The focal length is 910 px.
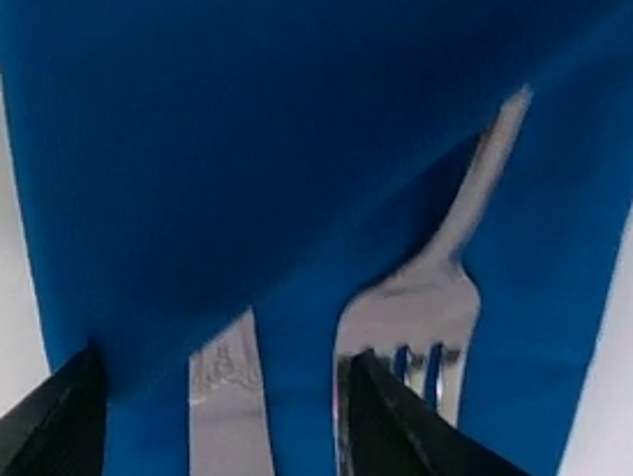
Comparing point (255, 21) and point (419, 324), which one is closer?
point (255, 21)

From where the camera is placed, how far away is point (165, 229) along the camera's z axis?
0.133 m

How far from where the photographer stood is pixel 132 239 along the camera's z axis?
0.440 feet

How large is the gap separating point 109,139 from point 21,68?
15mm

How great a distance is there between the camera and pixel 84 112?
0.118 meters

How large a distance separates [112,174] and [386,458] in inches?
2.12

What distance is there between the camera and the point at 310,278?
0.507 ft

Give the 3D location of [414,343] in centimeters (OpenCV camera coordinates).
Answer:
(1.8, 1.9, 16.8)

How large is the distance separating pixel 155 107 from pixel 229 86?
0.010 metres

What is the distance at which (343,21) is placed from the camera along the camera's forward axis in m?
0.115

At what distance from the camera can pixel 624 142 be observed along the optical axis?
5.94 inches

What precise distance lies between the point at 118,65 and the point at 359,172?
0.038 metres

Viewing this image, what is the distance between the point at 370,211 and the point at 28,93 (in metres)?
0.055

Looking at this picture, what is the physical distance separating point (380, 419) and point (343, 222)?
0.034m

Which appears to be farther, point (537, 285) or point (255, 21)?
point (537, 285)

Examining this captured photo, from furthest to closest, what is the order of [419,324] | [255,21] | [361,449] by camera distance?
[419,324] → [361,449] → [255,21]

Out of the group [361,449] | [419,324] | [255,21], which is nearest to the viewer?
[255,21]

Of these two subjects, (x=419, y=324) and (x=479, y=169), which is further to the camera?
(x=419, y=324)

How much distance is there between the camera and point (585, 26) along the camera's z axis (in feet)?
0.400

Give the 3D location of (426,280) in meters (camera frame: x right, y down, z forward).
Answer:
(0.019, 0.007, 0.158)

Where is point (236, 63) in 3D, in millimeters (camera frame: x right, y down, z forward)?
(-10, -22, 116)

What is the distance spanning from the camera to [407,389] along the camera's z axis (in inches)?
4.84

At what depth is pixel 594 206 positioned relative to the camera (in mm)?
159
